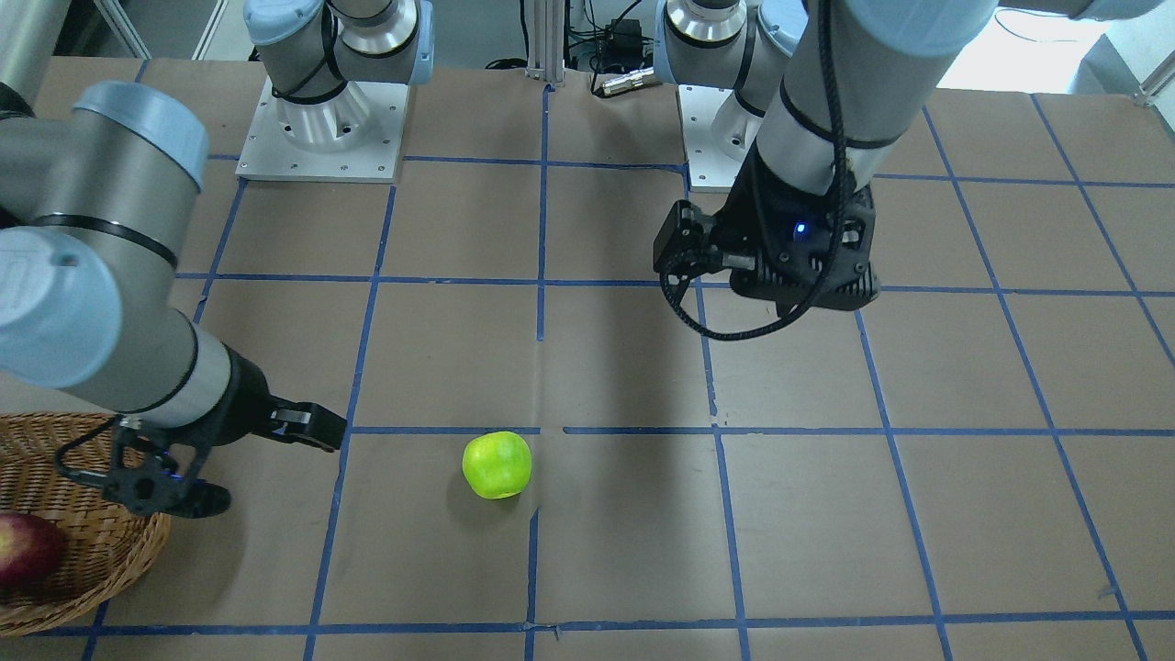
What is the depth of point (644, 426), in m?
0.862
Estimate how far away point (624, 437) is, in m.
0.849
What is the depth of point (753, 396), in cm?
89.5
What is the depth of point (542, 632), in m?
0.731
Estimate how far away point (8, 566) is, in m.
0.669
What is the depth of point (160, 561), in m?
0.744
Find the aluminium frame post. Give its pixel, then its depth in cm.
(545, 18), 109.2 cm
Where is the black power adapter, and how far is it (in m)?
(624, 46), 2.215 m
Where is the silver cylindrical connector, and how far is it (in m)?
(635, 79), 1.173 m
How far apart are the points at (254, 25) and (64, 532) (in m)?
0.689
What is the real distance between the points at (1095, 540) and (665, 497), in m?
0.549
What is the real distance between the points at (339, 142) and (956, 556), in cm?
108.7
